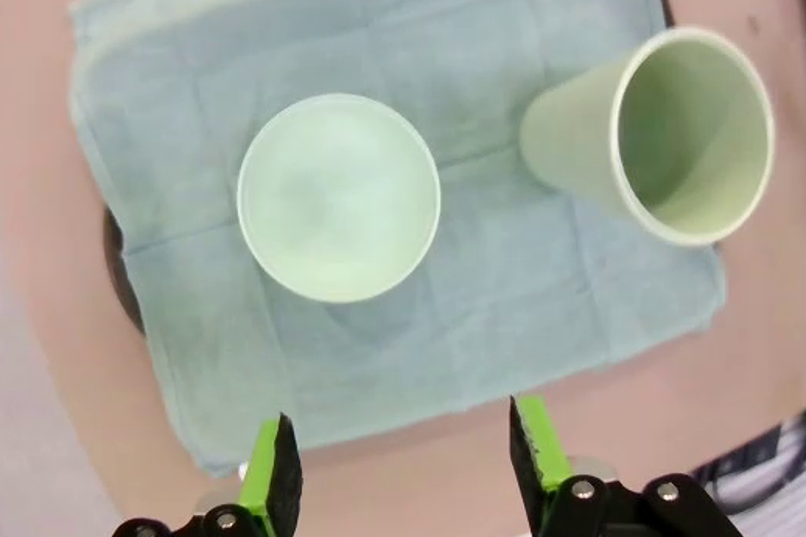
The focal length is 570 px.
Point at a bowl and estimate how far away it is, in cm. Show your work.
Position in the image: (339, 196)
Edge pixels: (338, 94), (338, 302)
Span in the image = 302 - 94 = 208 px
Physical span ≈ 12.4 cm
Depth = focal length · physical span / span in the image = 570 · 12.4 / 208 = 34.0 cm
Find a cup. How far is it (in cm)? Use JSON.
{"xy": [662, 134], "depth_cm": 28.6}
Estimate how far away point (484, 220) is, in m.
0.369
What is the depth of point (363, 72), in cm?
35.0
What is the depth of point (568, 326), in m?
0.371
